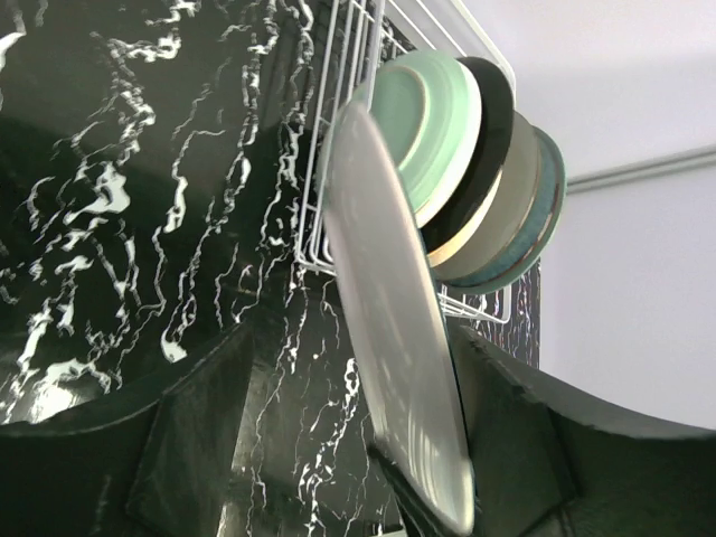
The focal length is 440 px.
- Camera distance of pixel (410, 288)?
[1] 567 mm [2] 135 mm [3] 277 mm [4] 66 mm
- 2
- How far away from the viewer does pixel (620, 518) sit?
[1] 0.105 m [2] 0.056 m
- 2
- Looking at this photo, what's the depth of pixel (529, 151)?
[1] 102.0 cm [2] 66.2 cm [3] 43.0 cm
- 3
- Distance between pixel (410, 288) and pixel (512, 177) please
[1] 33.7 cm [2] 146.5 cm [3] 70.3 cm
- 1
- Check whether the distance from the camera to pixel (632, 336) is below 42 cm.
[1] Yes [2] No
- 2
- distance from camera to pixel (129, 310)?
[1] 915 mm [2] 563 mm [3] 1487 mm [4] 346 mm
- 4
